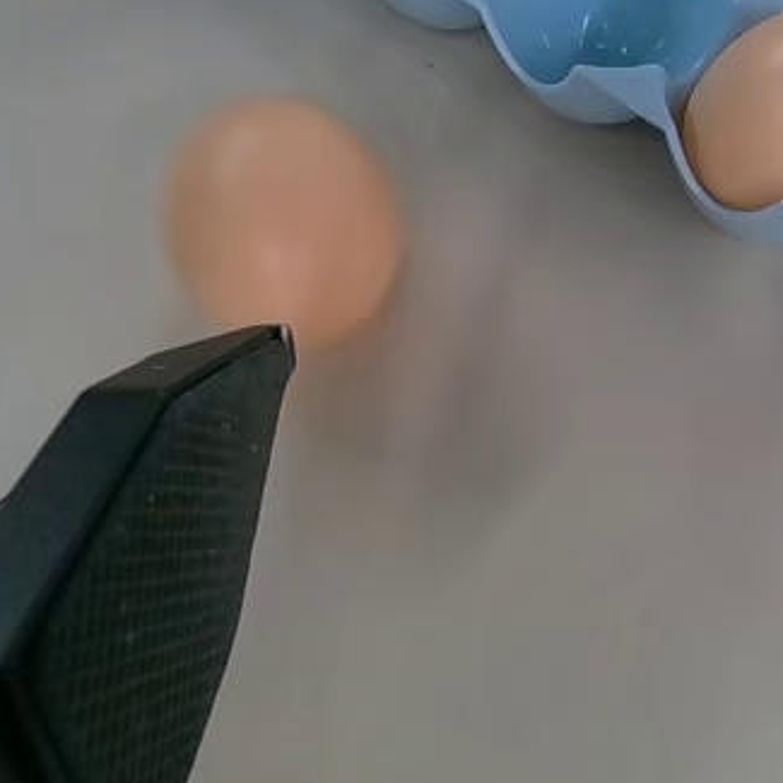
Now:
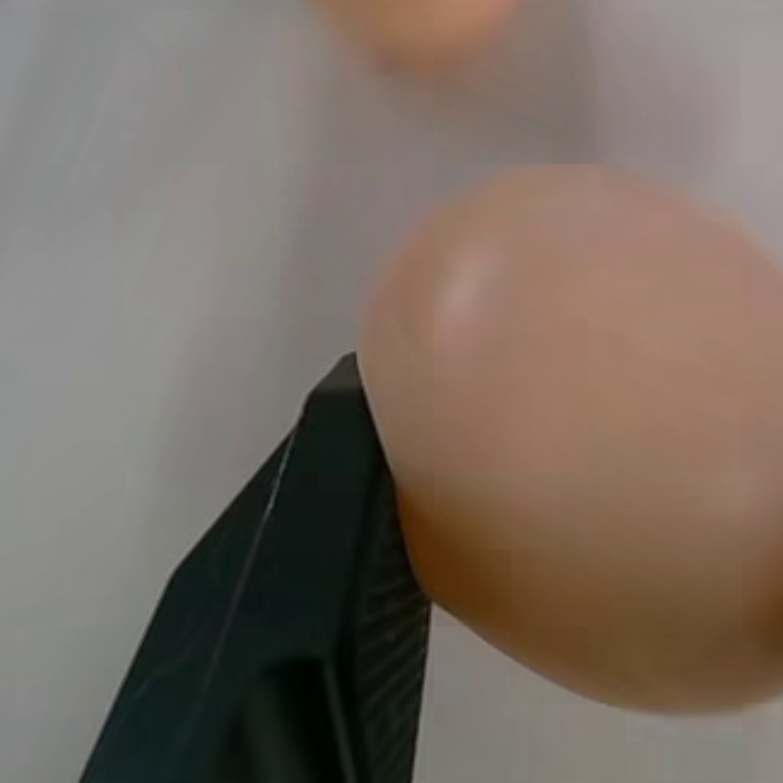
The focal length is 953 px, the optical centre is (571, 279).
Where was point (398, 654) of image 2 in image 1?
on the gripper
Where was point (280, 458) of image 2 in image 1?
on the gripper
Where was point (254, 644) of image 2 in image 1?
on the gripper
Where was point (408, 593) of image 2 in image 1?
on the gripper
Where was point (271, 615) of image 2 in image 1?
on the gripper
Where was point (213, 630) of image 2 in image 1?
on the gripper
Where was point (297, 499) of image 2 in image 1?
on the gripper
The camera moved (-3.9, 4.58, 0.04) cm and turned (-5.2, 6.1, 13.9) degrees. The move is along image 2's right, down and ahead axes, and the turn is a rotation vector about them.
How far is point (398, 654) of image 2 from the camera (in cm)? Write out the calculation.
Same point in image 1: it moves with the camera, so can't triangulate
Depth by eye ≈ 7.0 cm
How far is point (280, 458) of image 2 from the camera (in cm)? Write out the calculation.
Same point in image 1: it moves with the camera, so can't triangulate
Depth by eye ≈ 7.1 cm
